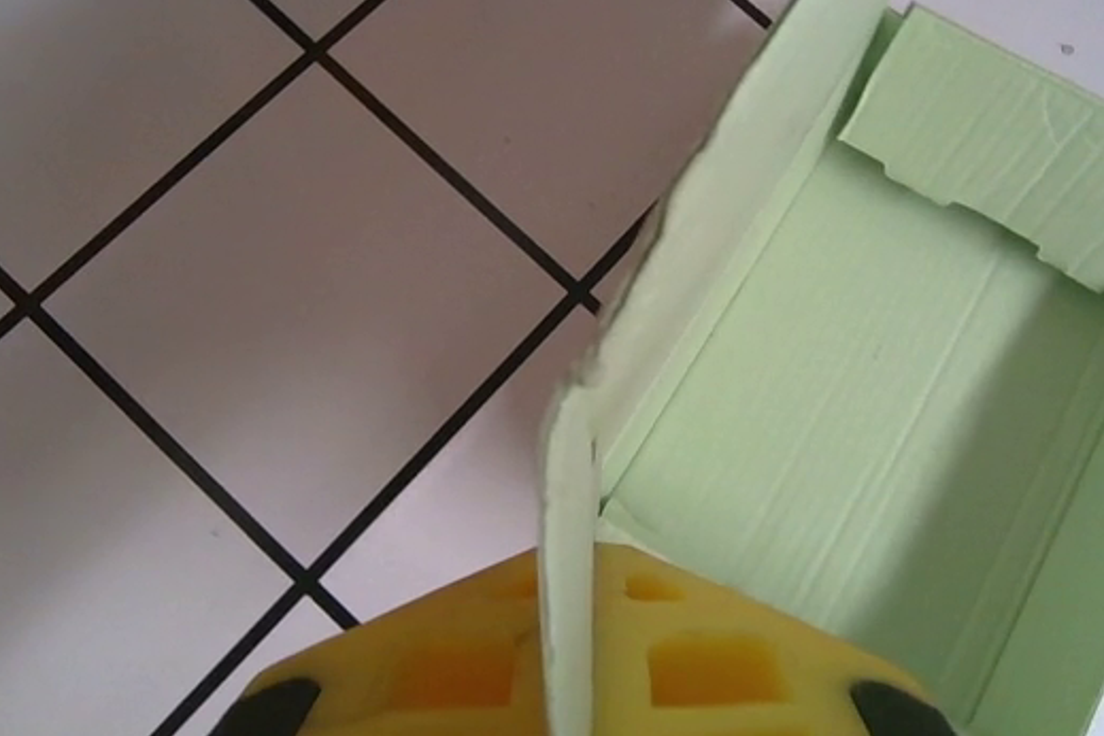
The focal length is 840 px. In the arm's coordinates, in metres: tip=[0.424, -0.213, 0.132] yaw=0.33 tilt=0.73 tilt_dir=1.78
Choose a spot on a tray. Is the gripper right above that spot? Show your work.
Tray: at (888, 388)
Spot straight below the gripper: (521, 549)
Gap right in the image ≈ 0.100 m
Gap up in the image ≈ 0.042 m
Image right, in the arm's axes = (cos(yaw), sin(yaw)) = (cos(0.33), sin(0.33)) = (0.946, 0.324)
Image up, in the arm's axes = (-sin(yaw), cos(yaw)) = (-0.324, 0.946)
Move = gap right × image right + gap up × image up = 0.100 × (0.946, 0.324) + 0.042 × (-0.324, 0.946) = (0.081, 0.072) m
New position = tip + move = (0.424, -0.213) + (0.081, 0.072) = (0.505, -0.141) m
Length of the move = √(0.081² + 0.072²) = 0.108 m
Lined up (within 0.02 m)? 0.108 ≥ 0.02, so no
